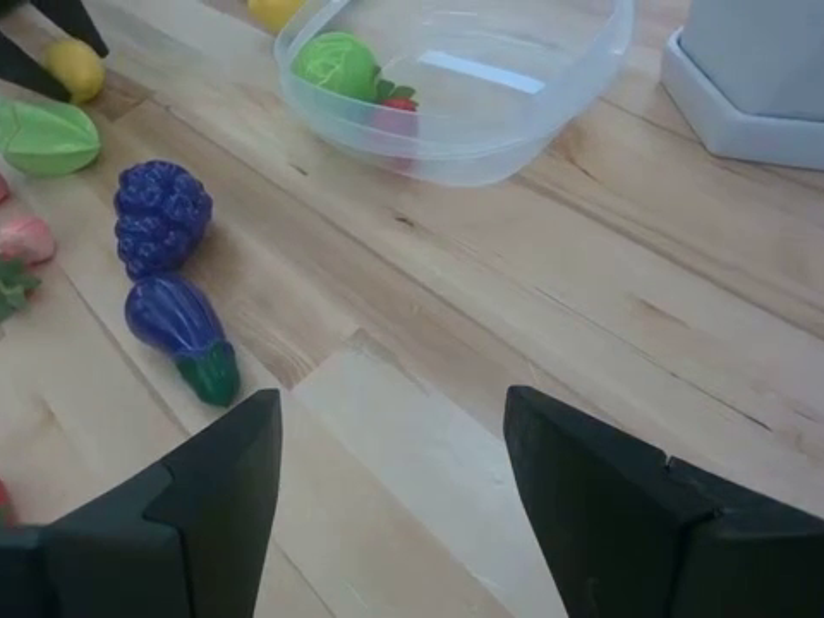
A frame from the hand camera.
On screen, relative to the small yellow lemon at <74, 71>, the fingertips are lower.
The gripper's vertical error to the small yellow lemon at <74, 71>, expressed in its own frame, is 3.0 in up.
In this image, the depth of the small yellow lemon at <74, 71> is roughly 15.2 in.
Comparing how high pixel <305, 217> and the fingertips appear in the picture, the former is higher.
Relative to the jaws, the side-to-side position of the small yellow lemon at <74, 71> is 7.7 in to the left.
